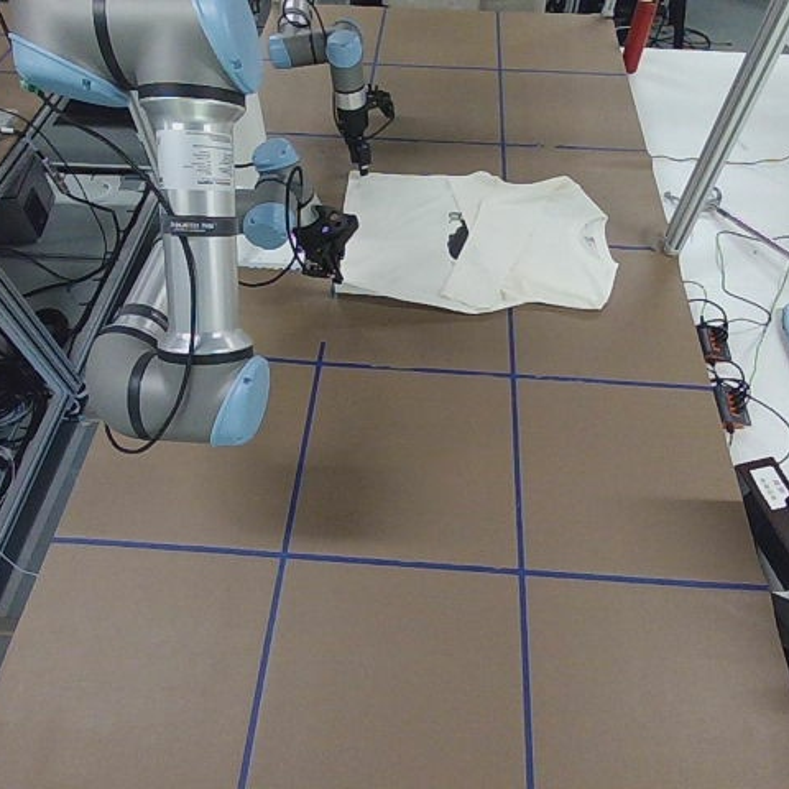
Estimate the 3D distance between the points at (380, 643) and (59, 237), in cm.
234.1
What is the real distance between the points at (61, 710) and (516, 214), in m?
1.359
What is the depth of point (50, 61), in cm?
63.4
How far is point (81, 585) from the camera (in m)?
0.992
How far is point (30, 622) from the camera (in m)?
0.960
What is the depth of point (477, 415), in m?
1.185
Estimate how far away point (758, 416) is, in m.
1.305
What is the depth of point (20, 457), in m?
1.920
